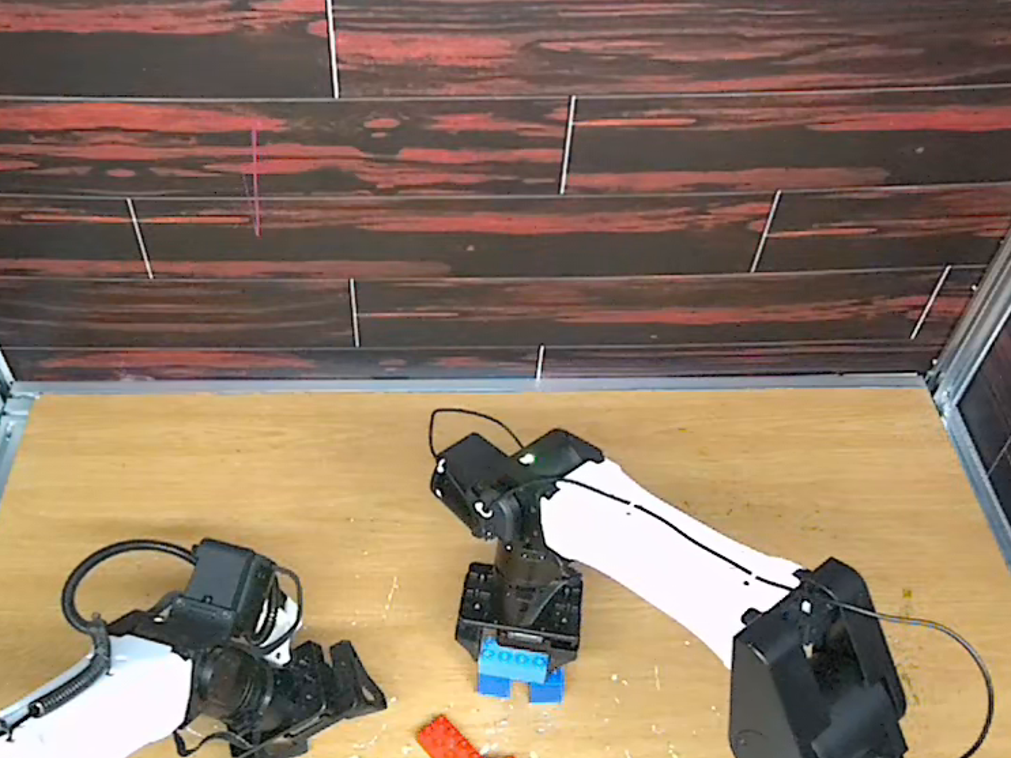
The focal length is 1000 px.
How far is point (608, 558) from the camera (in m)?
0.667
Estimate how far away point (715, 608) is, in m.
0.595
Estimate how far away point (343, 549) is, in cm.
107.4
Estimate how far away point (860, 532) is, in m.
1.090
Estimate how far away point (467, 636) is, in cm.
87.0
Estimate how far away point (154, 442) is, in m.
1.176
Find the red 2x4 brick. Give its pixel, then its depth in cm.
(455, 757), 91.0 cm
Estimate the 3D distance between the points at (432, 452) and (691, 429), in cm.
48.5
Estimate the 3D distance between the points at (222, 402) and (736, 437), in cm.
62.0
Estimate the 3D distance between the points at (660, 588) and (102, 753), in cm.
35.1
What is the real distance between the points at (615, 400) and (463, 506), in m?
0.478
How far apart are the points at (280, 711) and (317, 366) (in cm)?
55.2
